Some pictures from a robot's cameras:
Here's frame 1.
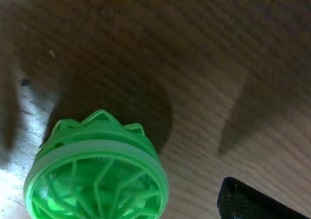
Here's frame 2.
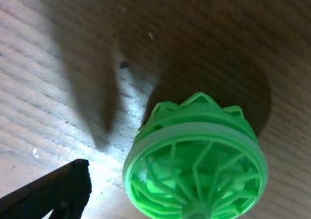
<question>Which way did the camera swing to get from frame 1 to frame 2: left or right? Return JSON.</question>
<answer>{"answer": "left"}</answer>
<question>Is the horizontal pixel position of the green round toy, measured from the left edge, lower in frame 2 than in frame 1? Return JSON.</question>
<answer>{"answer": "no"}</answer>
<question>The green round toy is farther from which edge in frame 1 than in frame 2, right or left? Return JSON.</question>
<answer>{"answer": "right"}</answer>
